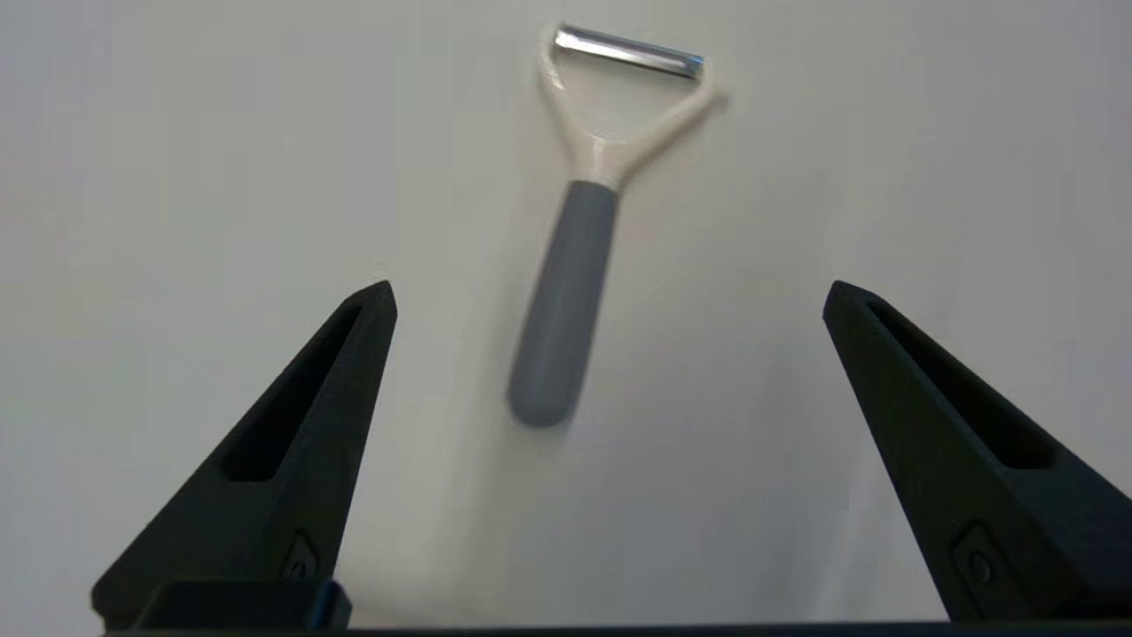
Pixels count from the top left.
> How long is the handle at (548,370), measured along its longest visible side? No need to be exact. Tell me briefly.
Around 0.09 m long.
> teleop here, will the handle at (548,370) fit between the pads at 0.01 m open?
no
